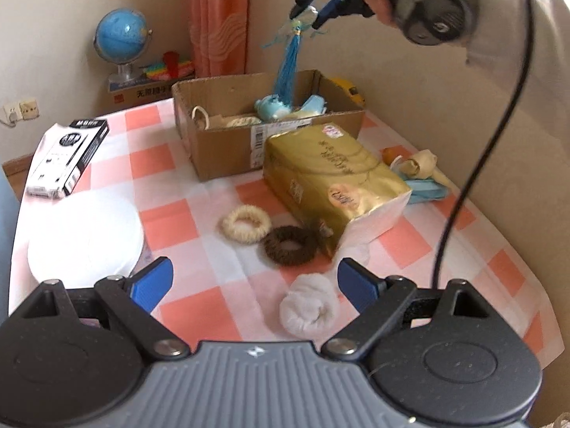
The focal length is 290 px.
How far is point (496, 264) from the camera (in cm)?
25.4
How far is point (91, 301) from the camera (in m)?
0.080
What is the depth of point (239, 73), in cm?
92.2
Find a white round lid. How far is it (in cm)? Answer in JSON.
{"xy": [90, 237], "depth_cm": 18.6}
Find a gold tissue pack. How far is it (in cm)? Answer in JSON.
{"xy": [332, 184], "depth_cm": 25.2}
